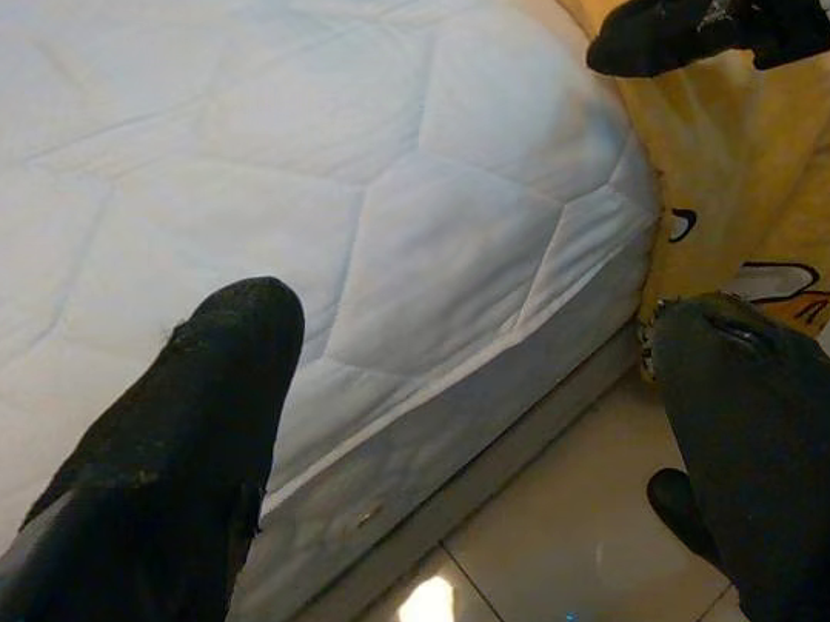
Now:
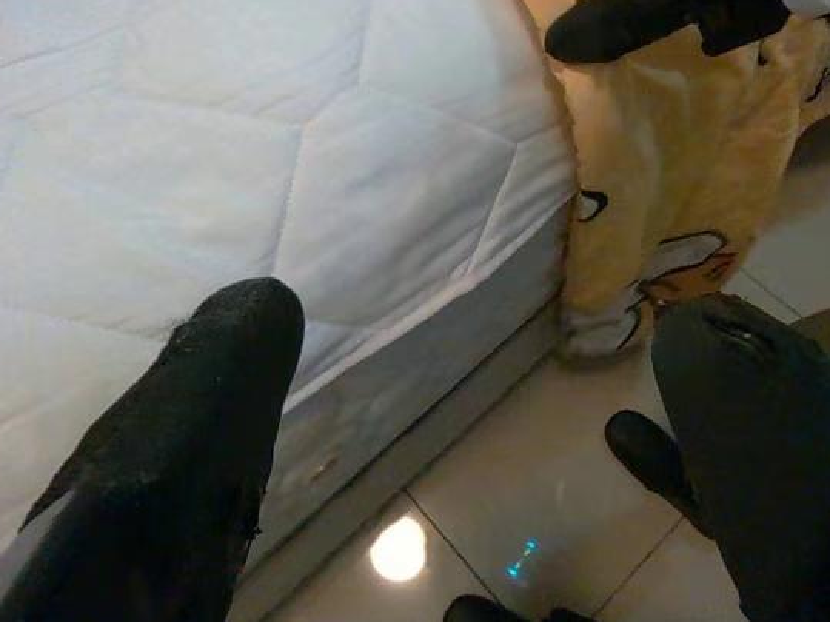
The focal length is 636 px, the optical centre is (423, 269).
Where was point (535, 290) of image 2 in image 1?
[578, 343]
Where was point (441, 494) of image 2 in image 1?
[479, 549]
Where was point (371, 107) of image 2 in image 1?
[429, 169]
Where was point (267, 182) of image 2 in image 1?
[331, 238]
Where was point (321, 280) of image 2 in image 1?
[378, 331]
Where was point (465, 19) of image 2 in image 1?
[517, 89]
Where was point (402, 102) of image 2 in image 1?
[457, 165]
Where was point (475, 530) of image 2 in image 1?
[513, 587]
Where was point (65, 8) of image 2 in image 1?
[154, 80]
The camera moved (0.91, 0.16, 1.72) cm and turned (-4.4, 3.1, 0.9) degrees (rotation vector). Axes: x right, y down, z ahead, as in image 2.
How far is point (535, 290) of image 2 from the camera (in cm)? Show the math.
Match in image 1: (578, 343)
Lens distortion: small
Corrected for the turn = (578, 343) rotated by (4.4, -3.1, -0.9) degrees = (542, 291)
Disparity in x = 542 - 535 = 7 px, too small to triangulate
Depth ≈ 48.0 cm
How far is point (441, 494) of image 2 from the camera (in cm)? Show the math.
Match in image 1: (479, 549)
Lens distortion: small
Corrected for the turn = (479, 549) rotated by (4.4, -3.1, -0.9) degrees = (447, 491)
Disparity in x = 447 - 441 = 6 px, too small to triangulate
Depth ≈ 75.2 cm
